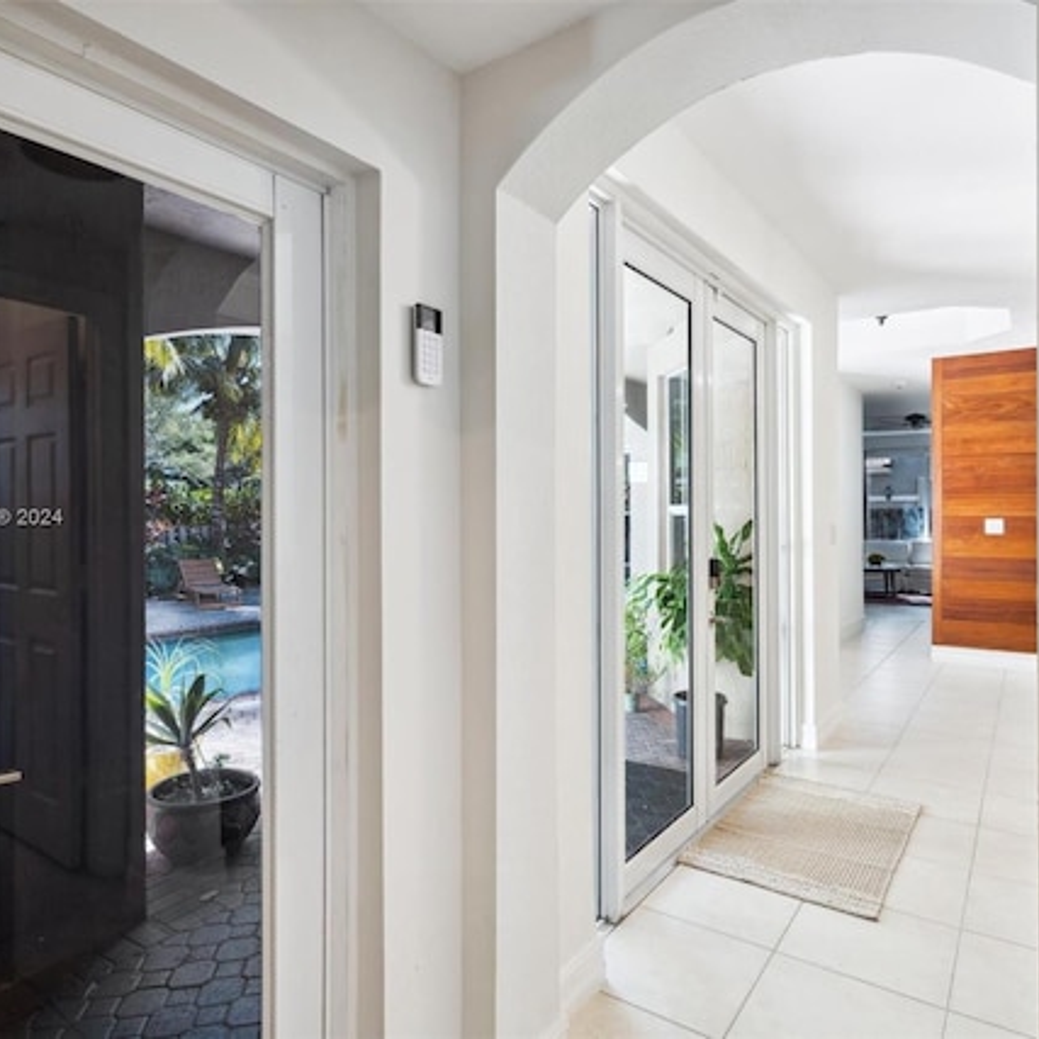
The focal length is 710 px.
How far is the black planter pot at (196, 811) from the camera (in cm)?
141.5
